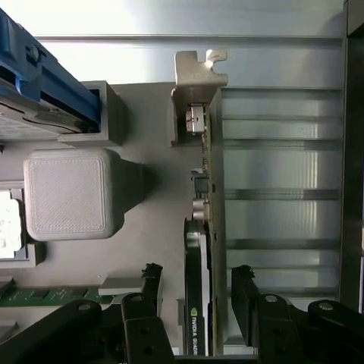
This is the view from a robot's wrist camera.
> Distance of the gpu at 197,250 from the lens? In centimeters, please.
Looks like 15.8cm.
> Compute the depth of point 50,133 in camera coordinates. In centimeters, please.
Its depth is about 19.3cm.
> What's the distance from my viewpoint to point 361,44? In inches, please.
8.5in.
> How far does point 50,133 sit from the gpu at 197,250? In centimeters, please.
About 12.1cm.
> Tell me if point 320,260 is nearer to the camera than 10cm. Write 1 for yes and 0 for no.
0
